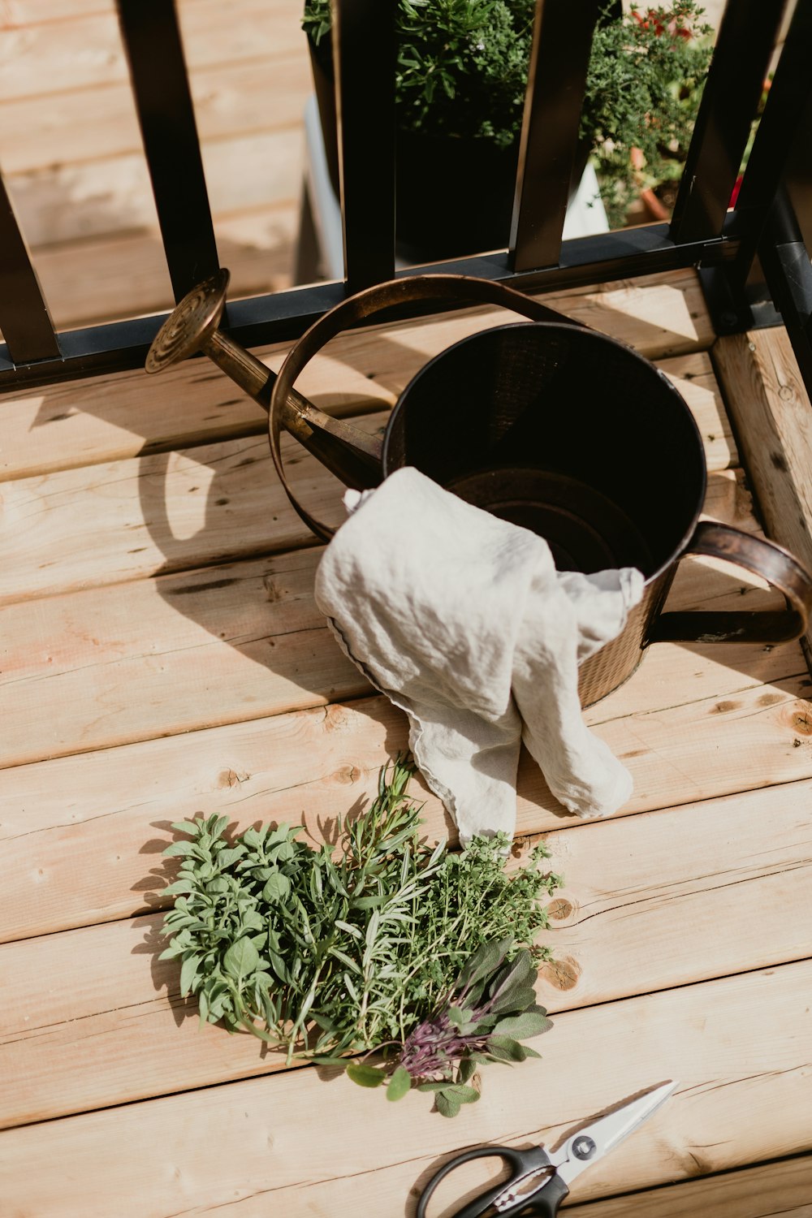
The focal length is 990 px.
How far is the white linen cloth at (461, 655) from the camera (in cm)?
78.8
